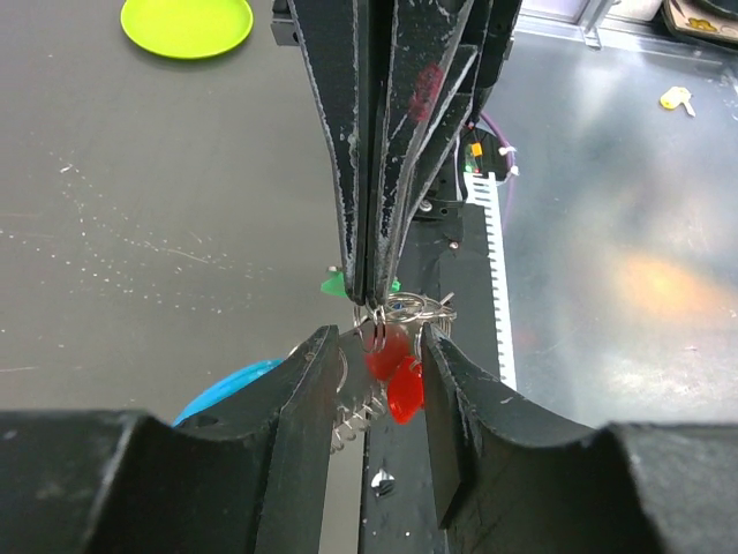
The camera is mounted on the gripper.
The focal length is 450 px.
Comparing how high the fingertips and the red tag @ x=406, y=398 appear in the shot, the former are higher.
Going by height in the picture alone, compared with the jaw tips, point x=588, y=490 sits lower.
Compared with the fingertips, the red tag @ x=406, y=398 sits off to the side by 0.4 inches right.
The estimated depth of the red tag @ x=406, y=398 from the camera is 6.0 inches.
